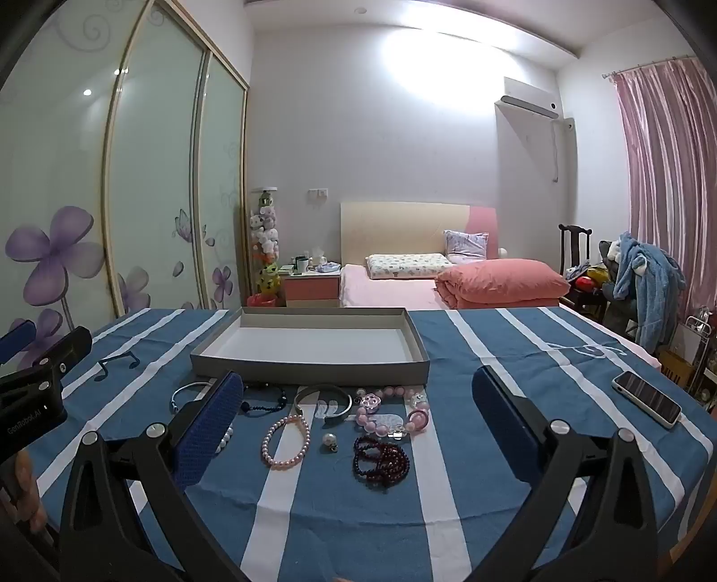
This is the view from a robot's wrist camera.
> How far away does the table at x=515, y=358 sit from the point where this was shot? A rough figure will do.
382 mm
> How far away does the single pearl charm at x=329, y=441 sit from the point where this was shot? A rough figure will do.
237 mm
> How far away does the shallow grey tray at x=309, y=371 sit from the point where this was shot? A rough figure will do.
328 mm
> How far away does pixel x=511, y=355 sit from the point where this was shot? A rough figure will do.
394 mm
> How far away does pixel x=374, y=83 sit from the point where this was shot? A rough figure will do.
2066 mm
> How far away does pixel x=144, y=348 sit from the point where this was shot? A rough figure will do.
395 mm
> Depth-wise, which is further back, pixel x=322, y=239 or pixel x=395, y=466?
Pixel x=322, y=239
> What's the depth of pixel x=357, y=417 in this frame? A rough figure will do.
278 mm
